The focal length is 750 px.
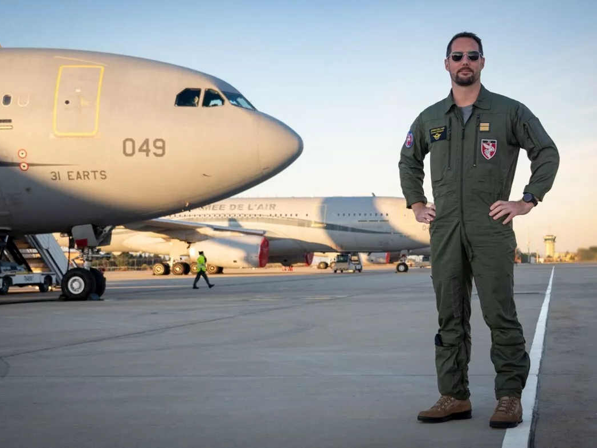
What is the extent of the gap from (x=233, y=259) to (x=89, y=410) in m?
28.4

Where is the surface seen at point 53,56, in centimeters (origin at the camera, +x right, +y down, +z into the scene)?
(-466, -319, 1419)

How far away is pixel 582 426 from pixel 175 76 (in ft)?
38.5

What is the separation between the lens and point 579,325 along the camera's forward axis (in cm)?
927

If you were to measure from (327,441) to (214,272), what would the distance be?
39146 millimetres

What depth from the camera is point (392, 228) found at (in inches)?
1516

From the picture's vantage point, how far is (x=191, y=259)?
34.6 metres

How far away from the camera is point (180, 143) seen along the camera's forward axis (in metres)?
13.6

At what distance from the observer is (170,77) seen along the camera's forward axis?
14.1 m

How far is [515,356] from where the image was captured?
4.07 m

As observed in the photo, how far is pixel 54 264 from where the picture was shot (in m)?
19.1

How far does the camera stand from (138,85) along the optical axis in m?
13.9

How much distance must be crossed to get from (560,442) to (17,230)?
13.3 meters

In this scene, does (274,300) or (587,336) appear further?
(274,300)

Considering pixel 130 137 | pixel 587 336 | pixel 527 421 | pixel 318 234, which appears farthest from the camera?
pixel 318 234

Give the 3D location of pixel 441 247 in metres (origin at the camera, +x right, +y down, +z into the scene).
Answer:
(0.80, 0.13, 4.21)

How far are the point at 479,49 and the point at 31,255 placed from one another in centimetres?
1693

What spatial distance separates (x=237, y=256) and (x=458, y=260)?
28670mm

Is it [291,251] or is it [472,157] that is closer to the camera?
[472,157]

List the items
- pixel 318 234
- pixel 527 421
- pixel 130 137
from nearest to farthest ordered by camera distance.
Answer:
1. pixel 527 421
2. pixel 130 137
3. pixel 318 234

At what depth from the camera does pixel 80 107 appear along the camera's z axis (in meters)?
13.7

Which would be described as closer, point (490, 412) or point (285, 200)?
point (490, 412)

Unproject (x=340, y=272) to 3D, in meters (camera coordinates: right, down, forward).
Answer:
(2.35, 2.74, 42.16)
